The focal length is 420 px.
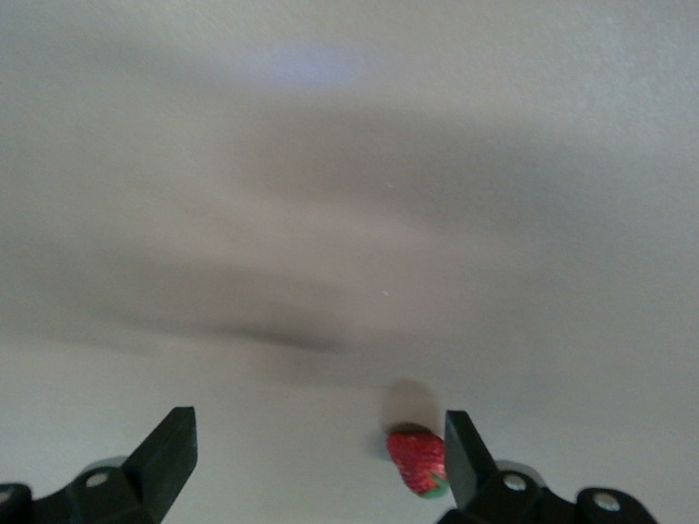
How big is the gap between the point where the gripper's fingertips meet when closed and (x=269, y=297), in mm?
61

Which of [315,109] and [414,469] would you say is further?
[414,469]

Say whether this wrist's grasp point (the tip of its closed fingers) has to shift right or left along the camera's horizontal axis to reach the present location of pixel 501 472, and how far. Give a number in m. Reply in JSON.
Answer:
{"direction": "right", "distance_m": 0.050}

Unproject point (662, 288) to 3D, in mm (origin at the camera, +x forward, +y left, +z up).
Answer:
(206, -153, -12)

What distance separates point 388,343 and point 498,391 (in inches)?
2.81

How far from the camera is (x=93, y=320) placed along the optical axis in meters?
0.196

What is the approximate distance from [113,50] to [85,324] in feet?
0.398

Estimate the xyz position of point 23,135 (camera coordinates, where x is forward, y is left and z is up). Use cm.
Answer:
(15.9, 12.5, 4.9)

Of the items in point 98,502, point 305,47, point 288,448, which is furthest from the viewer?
point 288,448

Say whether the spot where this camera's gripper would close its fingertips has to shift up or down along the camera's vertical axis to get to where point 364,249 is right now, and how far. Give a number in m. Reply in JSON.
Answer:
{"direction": "up", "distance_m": 0.066}

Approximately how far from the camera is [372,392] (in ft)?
0.736

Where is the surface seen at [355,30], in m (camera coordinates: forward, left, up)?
(0.150, -0.001, 0.084)

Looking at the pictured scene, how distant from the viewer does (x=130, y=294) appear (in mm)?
191

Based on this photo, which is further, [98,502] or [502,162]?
[502,162]

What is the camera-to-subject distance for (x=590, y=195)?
0.183 meters

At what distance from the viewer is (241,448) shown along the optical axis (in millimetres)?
237

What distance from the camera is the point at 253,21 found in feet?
0.483

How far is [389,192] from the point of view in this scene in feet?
0.581

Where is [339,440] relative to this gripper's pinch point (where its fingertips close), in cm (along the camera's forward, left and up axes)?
(7.5, -0.3, -4.0)

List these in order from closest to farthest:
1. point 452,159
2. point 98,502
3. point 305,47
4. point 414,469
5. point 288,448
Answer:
point 98,502, point 305,47, point 452,159, point 414,469, point 288,448

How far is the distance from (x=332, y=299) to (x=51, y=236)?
0.403ft

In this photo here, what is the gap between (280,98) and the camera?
0.159m

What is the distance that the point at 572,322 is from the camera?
0.212 metres

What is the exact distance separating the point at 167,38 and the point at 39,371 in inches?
6.70

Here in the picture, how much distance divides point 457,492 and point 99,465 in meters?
0.207

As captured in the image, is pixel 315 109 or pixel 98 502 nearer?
pixel 98 502

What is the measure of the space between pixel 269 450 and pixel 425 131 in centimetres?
18.9
